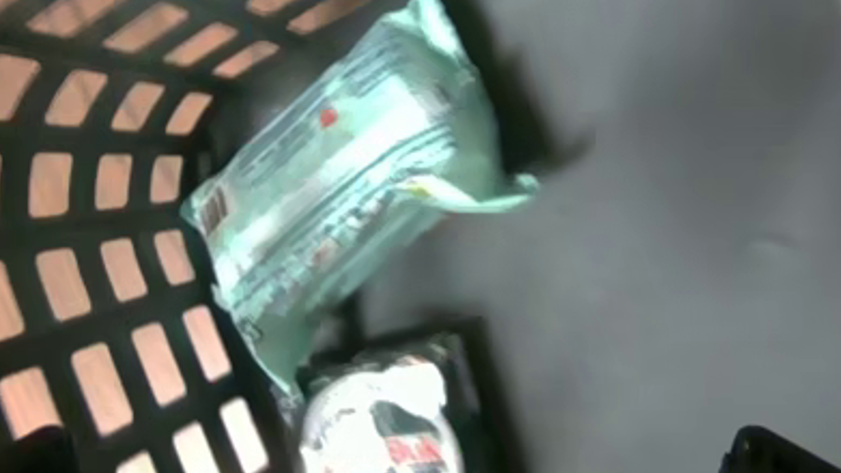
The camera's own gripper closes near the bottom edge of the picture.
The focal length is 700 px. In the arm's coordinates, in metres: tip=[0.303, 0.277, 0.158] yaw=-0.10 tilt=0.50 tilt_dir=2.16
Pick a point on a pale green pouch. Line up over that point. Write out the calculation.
Pale green pouch: pixel (349, 181)
Going straight down, the gripper lands at: (533, 293)
Error right in the image: about -0.047 m
Error up in the image: about 0.037 m
Image right, in the arm's axes = (cos(yaw), sin(yaw)) = (cos(-0.10), sin(-0.10)) = (0.995, -0.100)
Image up, in the arm's axes = (-sin(yaw), cos(yaw)) = (0.100, 0.995)
Move = error right * image right + error up * image up = -0.047 * (0.995, -0.100) + 0.037 * (0.100, 0.995) = (-0.043, 0.042) m
New position = tip + move = (0.303, 0.277) + (-0.043, 0.042) = (0.260, 0.319) m
Distance to move = sqrt((-0.043)^2 + 0.042^2) = 0.060 m
Already lined up (within 0.02 m)? 0.060 >= 0.02, so no
